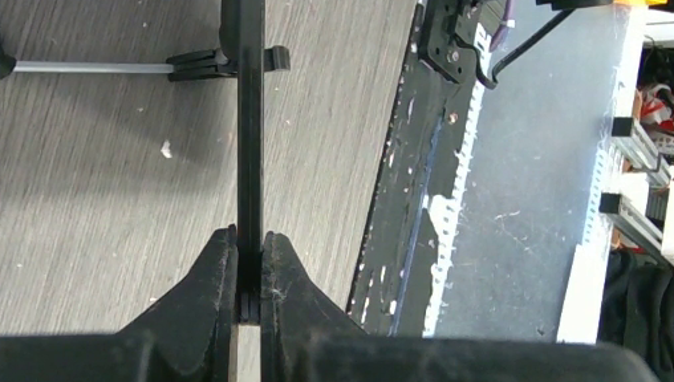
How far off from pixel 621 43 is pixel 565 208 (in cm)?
30.5

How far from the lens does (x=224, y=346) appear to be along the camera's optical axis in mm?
76

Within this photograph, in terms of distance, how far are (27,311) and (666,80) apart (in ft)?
13.332

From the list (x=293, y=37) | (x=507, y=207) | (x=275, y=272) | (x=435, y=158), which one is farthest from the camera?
(x=507, y=207)

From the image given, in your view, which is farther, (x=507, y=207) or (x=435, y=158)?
(x=507, y=207)

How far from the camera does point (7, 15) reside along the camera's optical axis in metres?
0.235

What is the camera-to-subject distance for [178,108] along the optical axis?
1.018 feet

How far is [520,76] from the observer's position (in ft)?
2.105

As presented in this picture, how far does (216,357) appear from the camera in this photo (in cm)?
7.0

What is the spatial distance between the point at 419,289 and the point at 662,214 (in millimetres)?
718

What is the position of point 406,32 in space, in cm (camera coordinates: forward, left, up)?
(47.7, -5.5, 13.0)

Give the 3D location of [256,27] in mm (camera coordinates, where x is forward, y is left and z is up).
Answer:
(118, 17, 34)

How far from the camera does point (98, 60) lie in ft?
0.886

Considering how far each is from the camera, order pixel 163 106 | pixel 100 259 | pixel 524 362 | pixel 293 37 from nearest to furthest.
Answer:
pixel 524 362, pixel 100 259, pixel 163 106, pixel 293 37

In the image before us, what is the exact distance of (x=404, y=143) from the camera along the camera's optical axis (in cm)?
48.3

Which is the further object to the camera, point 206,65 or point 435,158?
point 435,158

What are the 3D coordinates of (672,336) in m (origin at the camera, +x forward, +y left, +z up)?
(1.247, -0.659, -0.288)

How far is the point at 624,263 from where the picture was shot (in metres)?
1.224

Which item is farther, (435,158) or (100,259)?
(435,158)

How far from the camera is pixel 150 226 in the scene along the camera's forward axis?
30.2cm

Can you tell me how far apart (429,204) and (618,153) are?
0.521 m

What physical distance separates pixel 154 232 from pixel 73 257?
0.156 feet

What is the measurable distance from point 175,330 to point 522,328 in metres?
0.666
